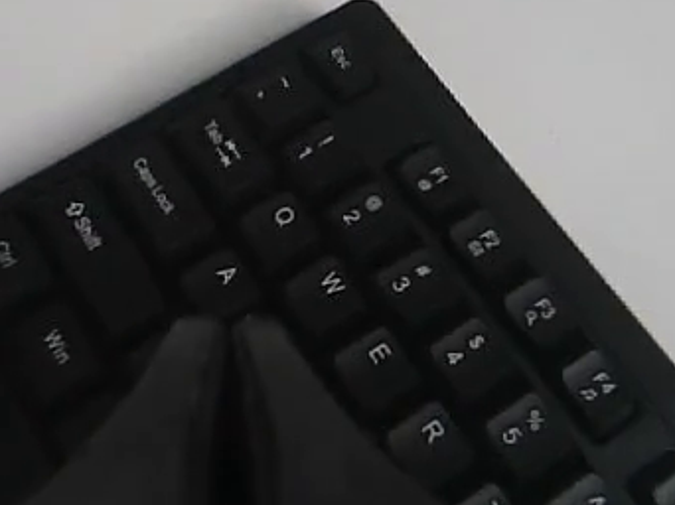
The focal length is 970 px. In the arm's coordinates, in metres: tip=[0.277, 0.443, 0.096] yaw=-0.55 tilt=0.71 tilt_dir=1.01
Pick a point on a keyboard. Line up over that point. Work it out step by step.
Keyboard: pixel (314, 188)
Going straight down, the gripper lands at: (201, 482)
Offset right in the picture ≈ 0.025 m
Offset up in the picture ≈ 0.065 m
Picture right, in the arm's axes = (cos(yaw), sin(yaw)) = (cos(-0.55), sin(-0.55)) = (0.853, -0.523)
Picture up, in the arm's axes = (-sin(yaw), cos(yaw)) = (0.523, 0.853)
Move = offset right * picture right + offset up * picture up = 0.025 * (0.853, -0.523) + 0.065 * (0.523, 0.853) = (0.055, 0.042) m
New position = tip + move = (0.277, 0.443) + (0.055, 0.042) = (0.332, 0.485) m
Length of the move = sqrt(0.055^2 + 0.042^2) = 0.069 m
Lined up before moving (within 0.02 m)? 0.069 >= 0.02, so no
